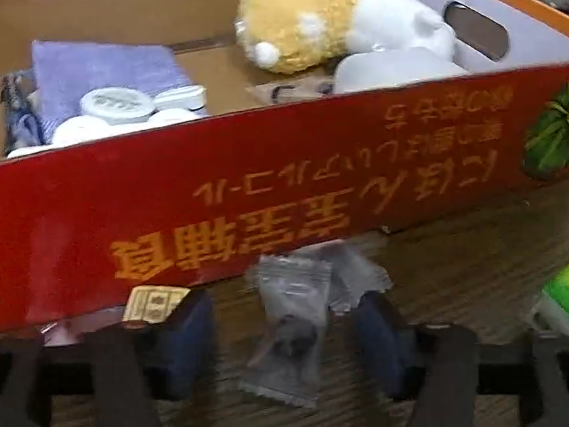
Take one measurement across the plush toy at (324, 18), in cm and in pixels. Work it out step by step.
Actual size ≈ 12.2 cm
Endpoints: (235, 26), (431, 9)
Size in the image = sqrt((431 - 235)^2 + (26 - 9)^2) = 197 px
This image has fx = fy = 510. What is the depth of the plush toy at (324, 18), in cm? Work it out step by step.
Depth = focal length * actual size / size in the image = 510 * 12.2 / 197 = 31.6 cm
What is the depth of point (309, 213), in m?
0.178
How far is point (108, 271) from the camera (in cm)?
15.9
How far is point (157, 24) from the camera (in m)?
0.338
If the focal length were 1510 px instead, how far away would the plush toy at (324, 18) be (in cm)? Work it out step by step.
Depth = focal length * actual size / size in the image = 1510 * 12.2 / 197 = 93.5 cm
